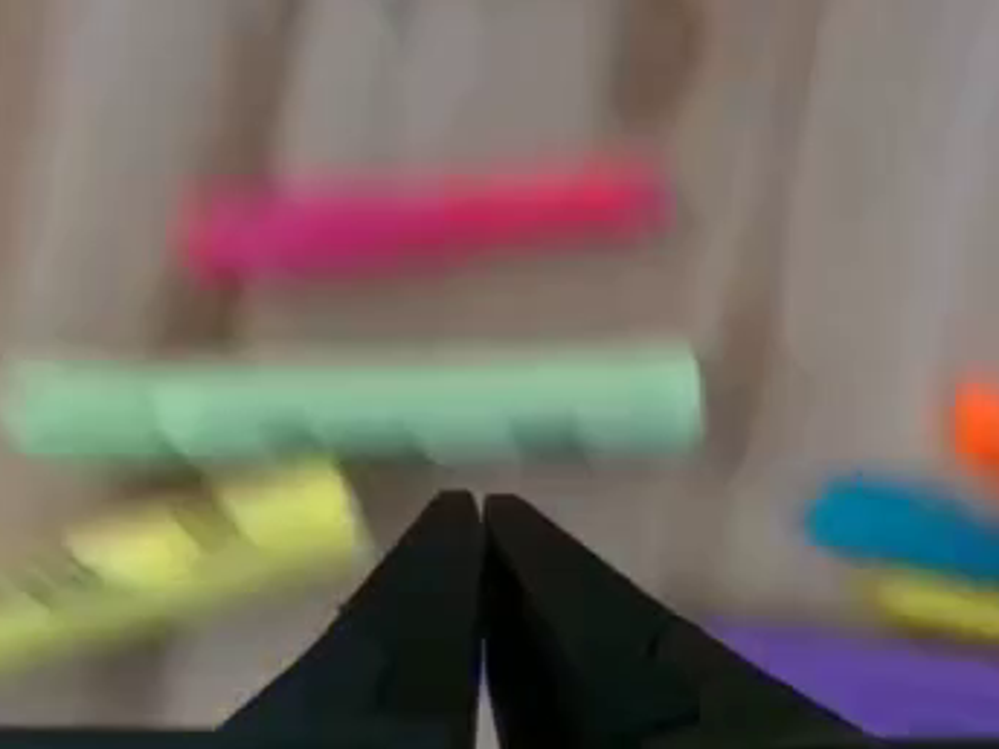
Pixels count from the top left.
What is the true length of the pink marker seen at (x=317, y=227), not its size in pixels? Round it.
9 centimeters
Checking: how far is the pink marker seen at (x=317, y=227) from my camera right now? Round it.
16 centimeters
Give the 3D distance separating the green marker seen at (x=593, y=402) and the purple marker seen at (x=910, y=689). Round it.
8 centimeters
